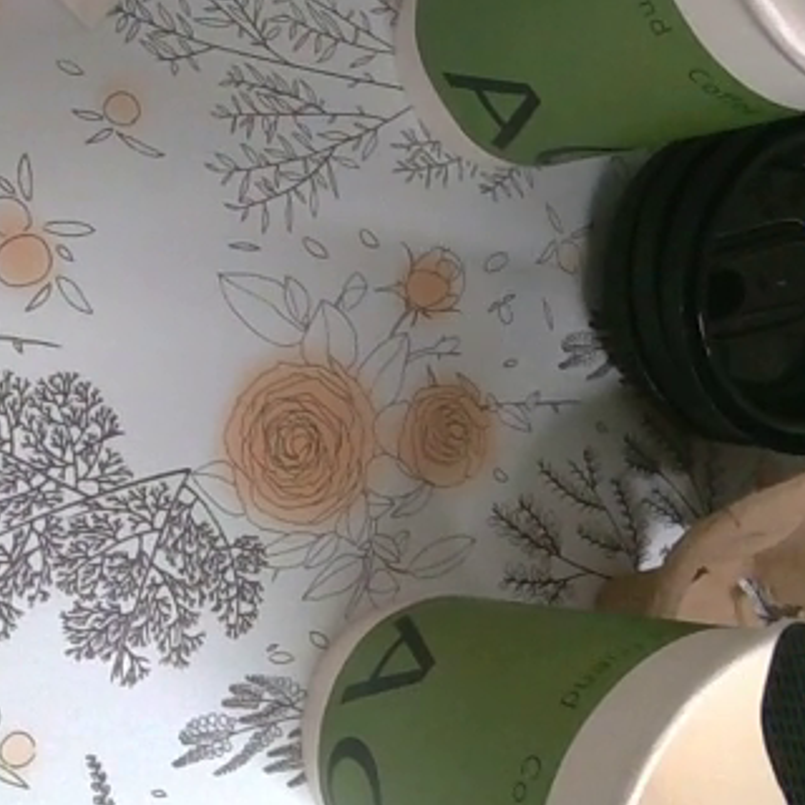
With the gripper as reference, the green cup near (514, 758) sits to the right.
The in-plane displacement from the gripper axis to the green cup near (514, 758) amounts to 3.7 centimeters right and 5.7 centimeters down.
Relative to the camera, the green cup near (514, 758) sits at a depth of 15.3 centimeters.
